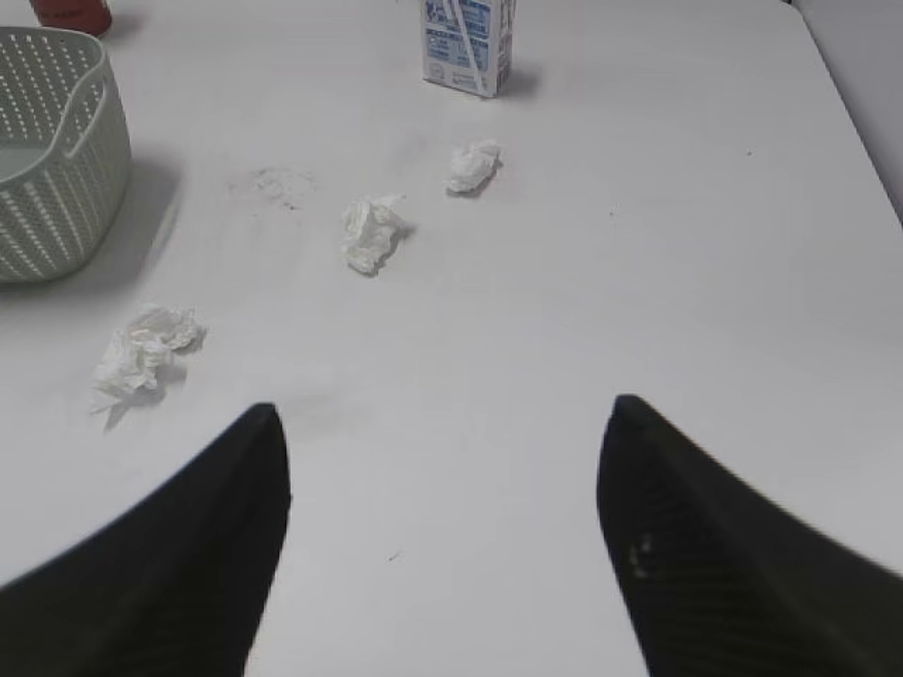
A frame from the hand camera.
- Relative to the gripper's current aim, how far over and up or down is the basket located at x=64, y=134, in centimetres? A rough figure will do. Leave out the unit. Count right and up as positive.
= [-19, +1]
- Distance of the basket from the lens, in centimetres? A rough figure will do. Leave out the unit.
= 36
